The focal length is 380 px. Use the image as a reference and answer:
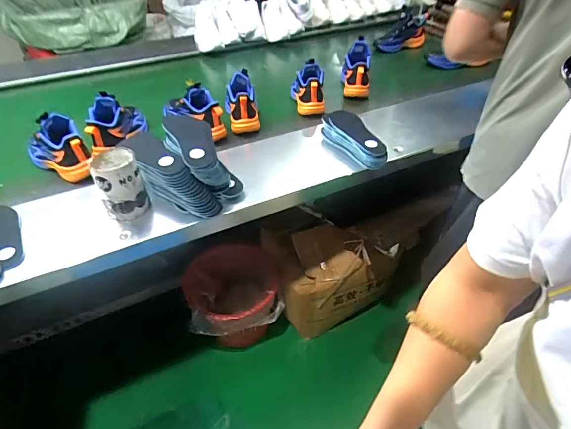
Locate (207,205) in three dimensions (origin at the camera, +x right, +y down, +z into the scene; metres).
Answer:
(-0.157, -0.017, 0.757)

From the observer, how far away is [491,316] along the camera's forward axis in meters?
0.349

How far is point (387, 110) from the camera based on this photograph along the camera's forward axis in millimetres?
1199

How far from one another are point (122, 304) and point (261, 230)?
535 millimetres

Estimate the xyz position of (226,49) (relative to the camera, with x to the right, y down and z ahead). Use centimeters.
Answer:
(-28.1, -78.3, 178.0)

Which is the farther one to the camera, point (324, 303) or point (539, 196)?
point (324, 303)

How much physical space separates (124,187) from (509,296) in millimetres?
642

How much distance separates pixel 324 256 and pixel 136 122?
69.7cm

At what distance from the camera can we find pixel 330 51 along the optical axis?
2.089 m

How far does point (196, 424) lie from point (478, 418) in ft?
2.690

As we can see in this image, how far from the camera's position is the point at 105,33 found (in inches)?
86.22

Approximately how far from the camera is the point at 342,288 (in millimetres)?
1194

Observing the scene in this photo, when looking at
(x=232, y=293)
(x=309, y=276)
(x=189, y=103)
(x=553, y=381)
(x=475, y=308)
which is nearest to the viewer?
(x=553, y=381)

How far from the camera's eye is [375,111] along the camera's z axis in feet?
3.884

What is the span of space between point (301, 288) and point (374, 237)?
11.32 inches

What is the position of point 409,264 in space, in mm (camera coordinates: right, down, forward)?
(431, 175, 1305)

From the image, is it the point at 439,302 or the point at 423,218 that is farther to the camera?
the point at 423,218

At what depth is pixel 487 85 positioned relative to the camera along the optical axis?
1.283 metres

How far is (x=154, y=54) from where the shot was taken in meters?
1.710

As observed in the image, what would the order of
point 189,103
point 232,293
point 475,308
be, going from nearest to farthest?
point 475,308 → point 189,103 → point 232,293

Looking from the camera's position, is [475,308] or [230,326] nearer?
[475,308]

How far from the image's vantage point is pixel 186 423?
3.605 ft

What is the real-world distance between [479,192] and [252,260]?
0.747m
